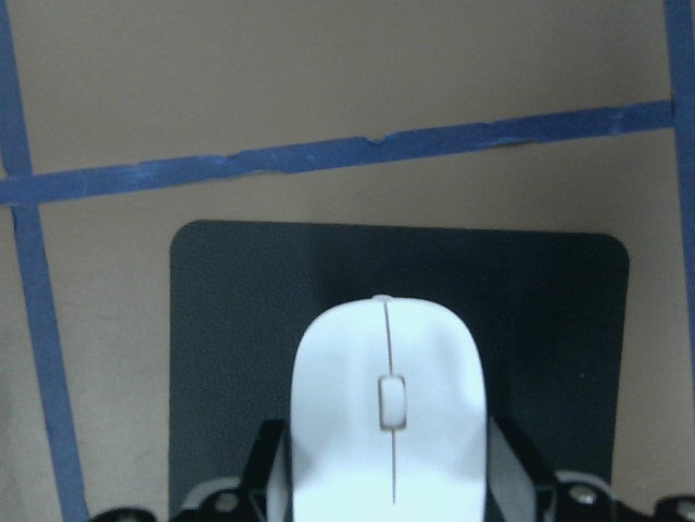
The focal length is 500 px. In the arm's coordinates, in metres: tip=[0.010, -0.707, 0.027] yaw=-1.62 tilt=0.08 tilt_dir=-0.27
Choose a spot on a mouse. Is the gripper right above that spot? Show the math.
Mouse: pixel (389, 405)
Spot straight below the gripper: (388, 446)
Offset right in the picture ≈ 0.000 m
Offset up in the picture ≈ 0.017 m
Picture right, in the arm's axes = (cos(yaw), sin(yaw)) = (cos(-1.62), sin(-1.62)) = (-0.049, -0.999)
Picture up, in the arm's axes = (-sin(yaw), cos(yaw)) = (0.999, -0.049)
Move = offset right * picture right + offset up * picture up = 0.000 * (-0.049, -0.999) + 0.017 * (0.999, -0.049) = (0.017, -0.001) m
New position = tip + move = (0.010, -0.707) + (0.017, -0.001) = (0.027, -0.708) m
Distance to move = sqrt(0.017^2 + (-0.001)^2) = 0.017 m
Lined up (within 0.02 m)? 0.017 < 0.02, so yes
